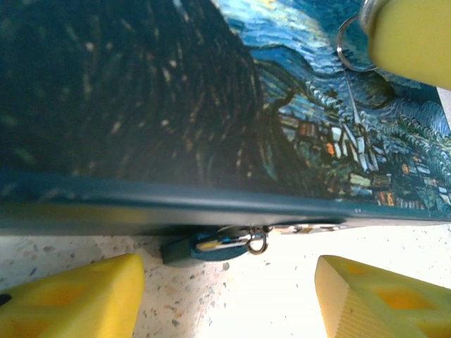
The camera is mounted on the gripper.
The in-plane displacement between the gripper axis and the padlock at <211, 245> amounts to 5 millimetres left and 14 millimetres up.
